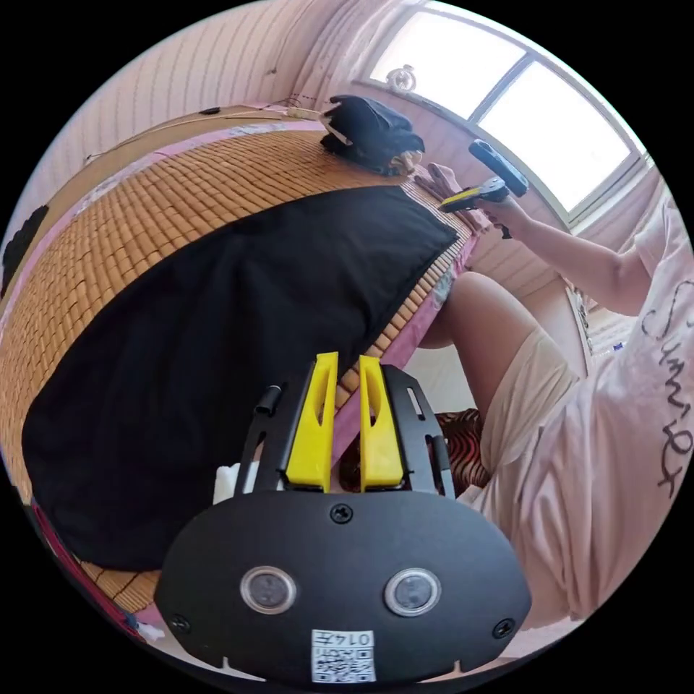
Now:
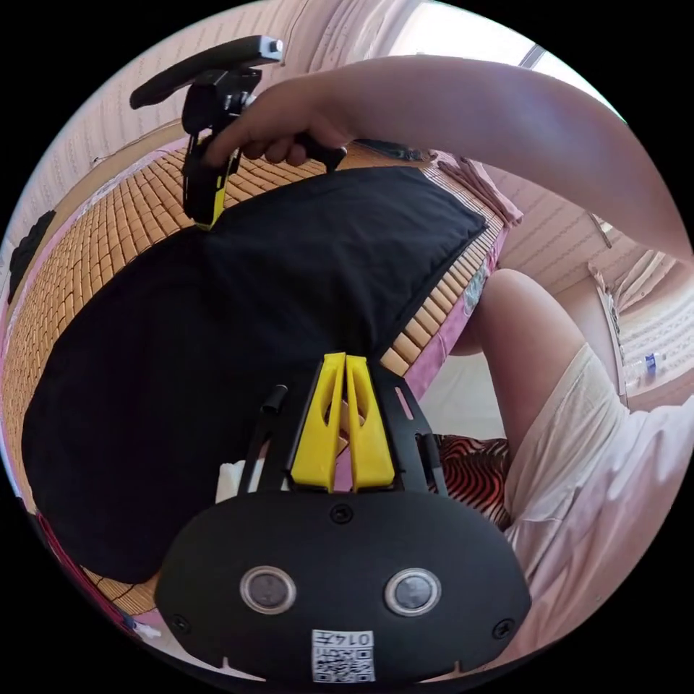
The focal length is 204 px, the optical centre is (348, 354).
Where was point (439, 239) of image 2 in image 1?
[417, 250]
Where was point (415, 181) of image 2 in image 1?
[396, 198]
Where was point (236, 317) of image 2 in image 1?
[267, 304]
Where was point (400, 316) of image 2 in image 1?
[386, 308]
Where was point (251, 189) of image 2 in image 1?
[255, 200]
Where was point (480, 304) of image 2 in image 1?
[448, 301]
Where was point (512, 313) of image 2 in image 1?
[474, 307]
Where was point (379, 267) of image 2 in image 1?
[369, 272]
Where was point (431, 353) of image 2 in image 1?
[406, 337]
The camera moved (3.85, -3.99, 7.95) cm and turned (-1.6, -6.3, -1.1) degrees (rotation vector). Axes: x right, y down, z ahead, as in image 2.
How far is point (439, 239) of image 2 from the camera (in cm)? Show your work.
Match in image 1: (417, 250)
Lens distortion: too large to triangulate
Depth by eye ≈ 32.8 cm
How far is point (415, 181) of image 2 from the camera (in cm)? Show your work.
Match in image 1: (396, 198)
Lens distortion: too large to triangulate
Depth by eye ≈ 42.6 cm
